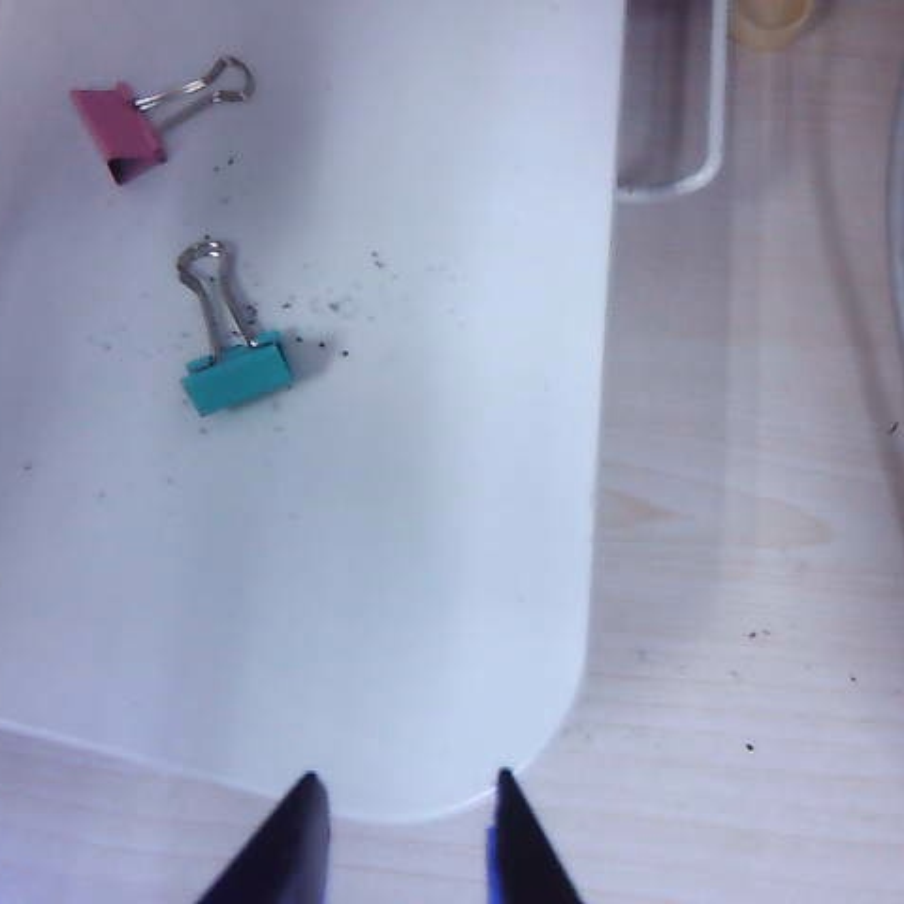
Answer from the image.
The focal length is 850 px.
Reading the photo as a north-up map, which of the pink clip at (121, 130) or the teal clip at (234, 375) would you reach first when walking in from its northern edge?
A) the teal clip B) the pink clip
B
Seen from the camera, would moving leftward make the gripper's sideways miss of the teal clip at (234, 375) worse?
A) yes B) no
B
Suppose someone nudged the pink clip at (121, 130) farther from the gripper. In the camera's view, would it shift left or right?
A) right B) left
B
